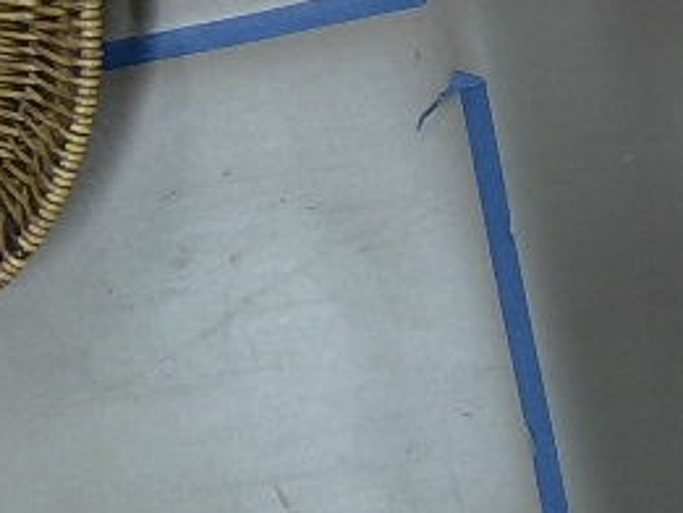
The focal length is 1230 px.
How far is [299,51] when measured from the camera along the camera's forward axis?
1.442ft

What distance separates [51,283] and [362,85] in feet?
0.457

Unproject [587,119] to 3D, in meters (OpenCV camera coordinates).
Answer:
(0.088, -0.049, 0.432)

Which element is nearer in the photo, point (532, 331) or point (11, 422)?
point (532, 331)

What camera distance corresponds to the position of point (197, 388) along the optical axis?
0.476 m

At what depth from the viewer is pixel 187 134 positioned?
0.452 meters

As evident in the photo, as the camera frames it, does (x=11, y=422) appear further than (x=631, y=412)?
Yes

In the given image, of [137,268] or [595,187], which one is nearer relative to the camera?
[595,187]

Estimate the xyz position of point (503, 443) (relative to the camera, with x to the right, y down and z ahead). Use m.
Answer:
(0.062, 0.071, 0.465)

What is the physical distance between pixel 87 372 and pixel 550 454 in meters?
0.178

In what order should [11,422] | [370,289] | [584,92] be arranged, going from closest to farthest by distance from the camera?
[584,92] < [370,289] < [11,422]

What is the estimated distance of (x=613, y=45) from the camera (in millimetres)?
424

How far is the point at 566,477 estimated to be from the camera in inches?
18.29

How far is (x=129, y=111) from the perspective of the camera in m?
0.453

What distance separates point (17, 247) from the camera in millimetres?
428

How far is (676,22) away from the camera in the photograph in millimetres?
419

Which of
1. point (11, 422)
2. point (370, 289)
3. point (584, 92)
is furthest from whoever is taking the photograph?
point (11, 422)

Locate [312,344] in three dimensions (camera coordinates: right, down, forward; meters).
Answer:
(-0.010, 0.033, 0.466)

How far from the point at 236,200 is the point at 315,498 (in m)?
0.120

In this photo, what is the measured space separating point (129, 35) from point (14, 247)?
85mm

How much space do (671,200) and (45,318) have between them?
0.778 ft

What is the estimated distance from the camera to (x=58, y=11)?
42.7cm

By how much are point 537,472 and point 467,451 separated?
1.11 inches
